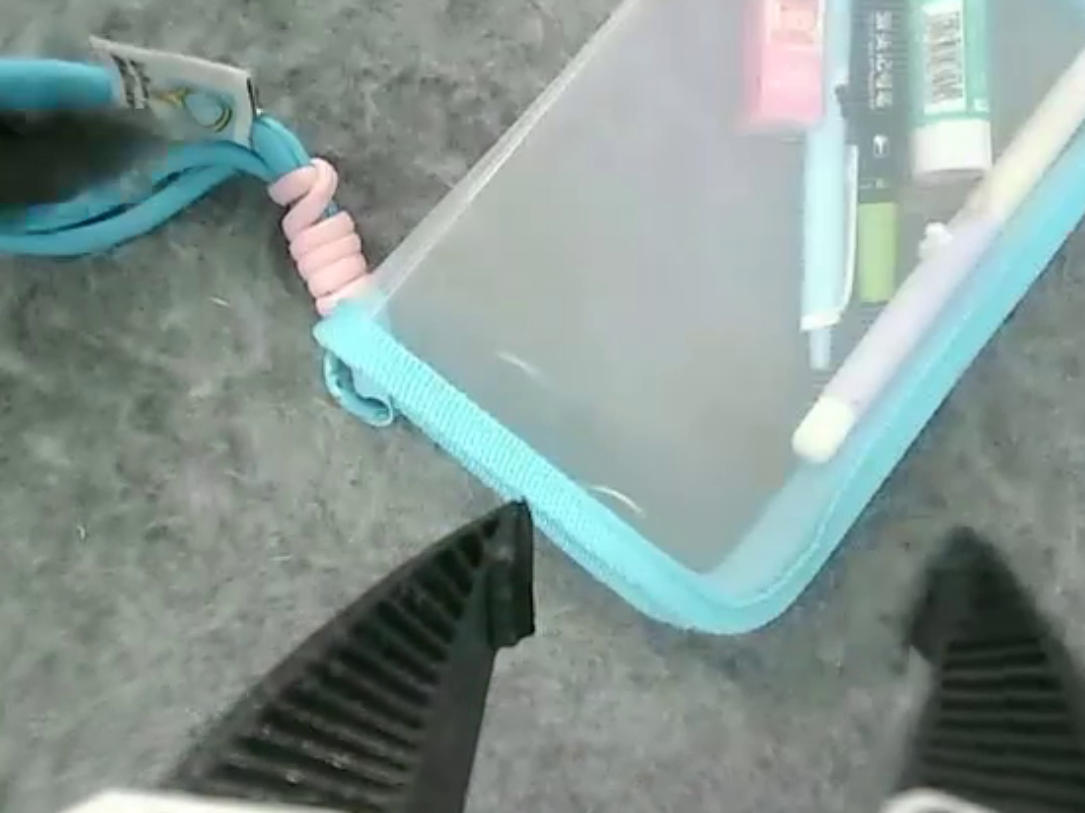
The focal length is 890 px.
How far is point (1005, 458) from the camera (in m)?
0.24
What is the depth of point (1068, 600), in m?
0.25
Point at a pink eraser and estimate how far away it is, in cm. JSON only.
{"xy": [792, 20], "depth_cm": 23.5}
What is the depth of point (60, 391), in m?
0.21
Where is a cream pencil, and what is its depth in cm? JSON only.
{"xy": [969, 245], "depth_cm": 23.6}
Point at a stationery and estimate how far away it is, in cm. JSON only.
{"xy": [890, 97], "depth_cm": 23.8}
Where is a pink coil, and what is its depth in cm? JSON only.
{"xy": [320, 237], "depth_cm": 20.9}
